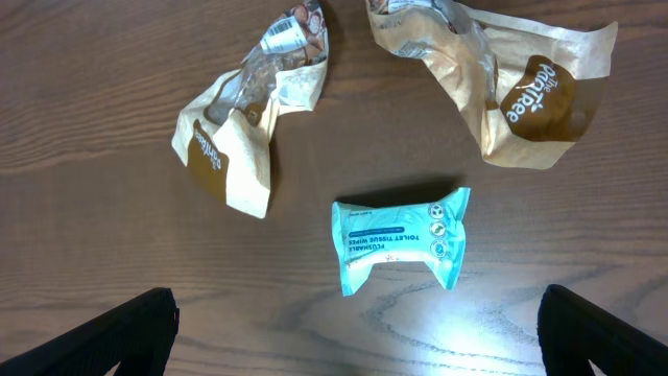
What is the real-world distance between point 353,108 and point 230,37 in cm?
16.3

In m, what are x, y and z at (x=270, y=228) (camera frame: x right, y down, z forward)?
(-0.070, 0.042, 0.362)

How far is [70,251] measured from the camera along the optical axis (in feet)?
1.46

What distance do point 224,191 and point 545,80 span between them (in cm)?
29.6

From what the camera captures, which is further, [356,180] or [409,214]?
[356,180]

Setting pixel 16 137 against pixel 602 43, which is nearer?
pixel 602 43

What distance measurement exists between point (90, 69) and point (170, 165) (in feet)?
0.57

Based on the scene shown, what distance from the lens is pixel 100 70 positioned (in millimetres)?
422

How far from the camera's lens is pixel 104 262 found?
428 millimetres

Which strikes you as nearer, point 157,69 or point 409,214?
point 409,214

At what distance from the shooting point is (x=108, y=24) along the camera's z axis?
0.42m

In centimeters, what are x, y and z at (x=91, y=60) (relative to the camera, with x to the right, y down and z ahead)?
(-31.1, -16.3, 42.6)

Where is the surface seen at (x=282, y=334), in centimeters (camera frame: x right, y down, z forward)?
(-5.8, 15.7, 36.2)

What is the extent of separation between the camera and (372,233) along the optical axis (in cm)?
28.8

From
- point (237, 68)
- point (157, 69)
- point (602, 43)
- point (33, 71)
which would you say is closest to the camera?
point (602, 43)

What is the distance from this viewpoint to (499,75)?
0.852 feet

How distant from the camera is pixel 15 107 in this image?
1.529 feet

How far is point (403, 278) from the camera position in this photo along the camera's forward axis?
325 mm

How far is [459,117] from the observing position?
12.11 inches

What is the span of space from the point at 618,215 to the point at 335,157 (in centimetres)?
24.7

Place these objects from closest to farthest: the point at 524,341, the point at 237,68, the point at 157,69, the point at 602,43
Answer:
the point at 602,43 < the point at 524,341 < the point at 237,68 < the point at 157,69

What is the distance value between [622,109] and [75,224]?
1.997 feet

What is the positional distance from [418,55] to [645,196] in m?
0.22
